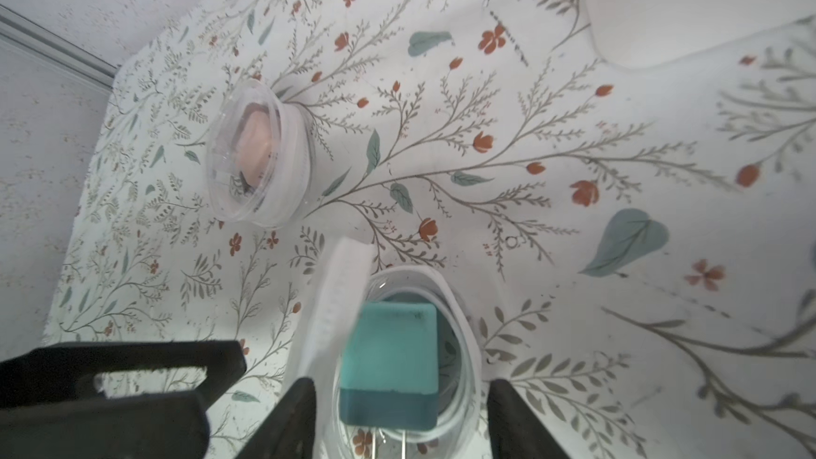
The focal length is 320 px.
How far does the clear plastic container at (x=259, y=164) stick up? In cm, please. 4 centimeters.
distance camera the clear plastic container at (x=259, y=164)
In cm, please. 22 centimeters.
